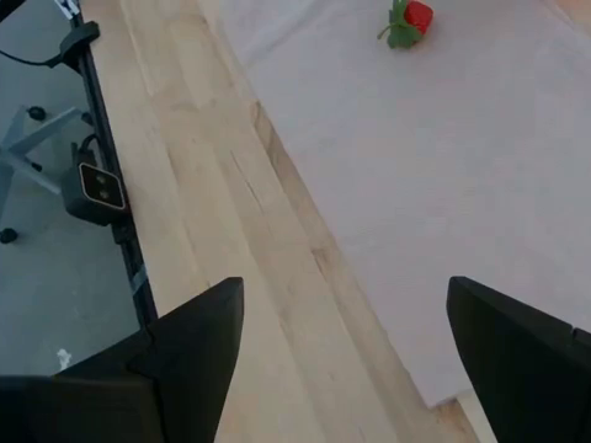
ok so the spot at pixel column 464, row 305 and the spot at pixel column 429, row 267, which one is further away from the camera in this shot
spot at pixel column 429, row 267
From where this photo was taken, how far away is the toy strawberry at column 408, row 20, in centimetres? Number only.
31.1
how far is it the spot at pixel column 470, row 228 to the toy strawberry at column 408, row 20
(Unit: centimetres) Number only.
17.1
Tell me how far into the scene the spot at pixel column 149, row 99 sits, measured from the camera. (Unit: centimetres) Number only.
44.3
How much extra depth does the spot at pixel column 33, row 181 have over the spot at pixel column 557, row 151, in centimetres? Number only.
165.6
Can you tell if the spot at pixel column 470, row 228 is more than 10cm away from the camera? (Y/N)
Y
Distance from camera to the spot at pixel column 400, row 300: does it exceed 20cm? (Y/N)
Y
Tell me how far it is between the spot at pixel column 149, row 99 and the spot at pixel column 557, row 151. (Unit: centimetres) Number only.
39.1
